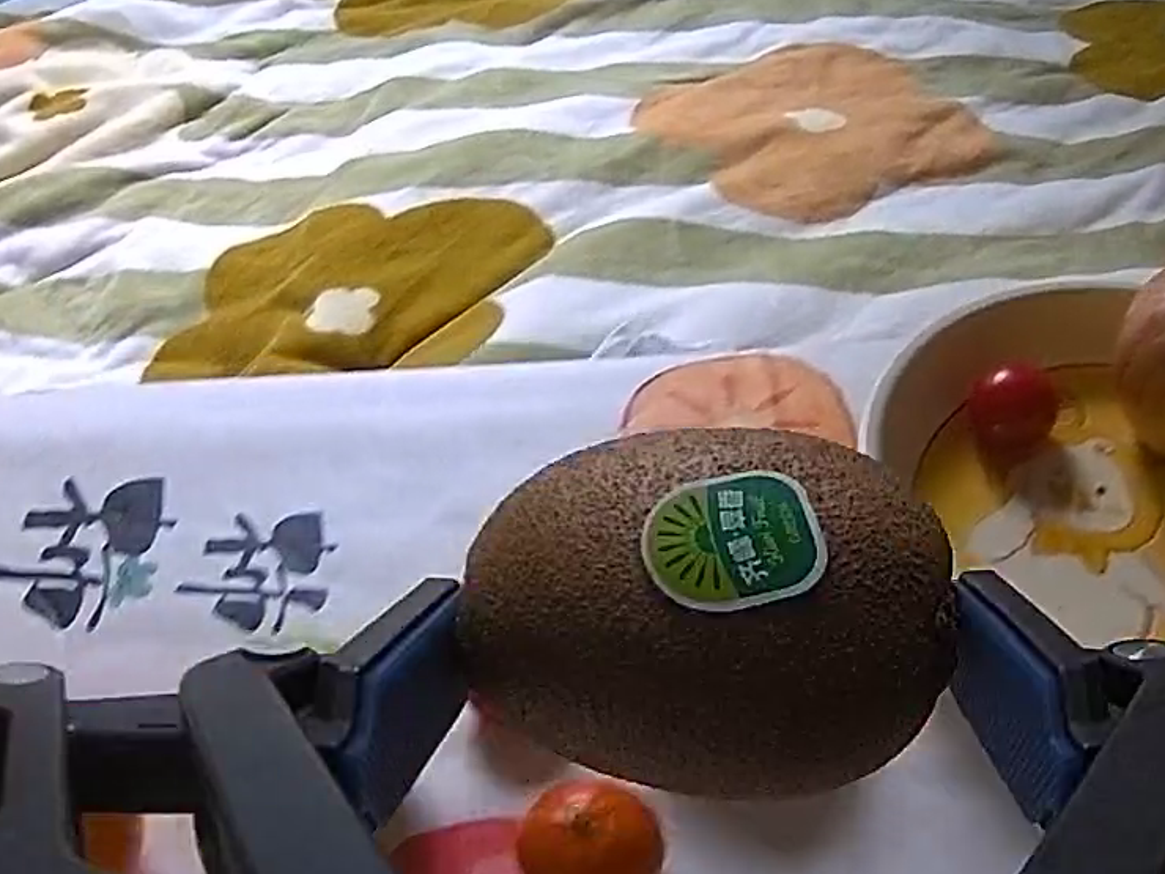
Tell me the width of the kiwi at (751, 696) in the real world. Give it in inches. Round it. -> 2 in
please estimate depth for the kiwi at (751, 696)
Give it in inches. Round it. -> 5 in
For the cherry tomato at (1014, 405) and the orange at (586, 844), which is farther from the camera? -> the cherry tomato
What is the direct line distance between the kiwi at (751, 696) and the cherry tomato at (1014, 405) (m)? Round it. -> 0.28 m
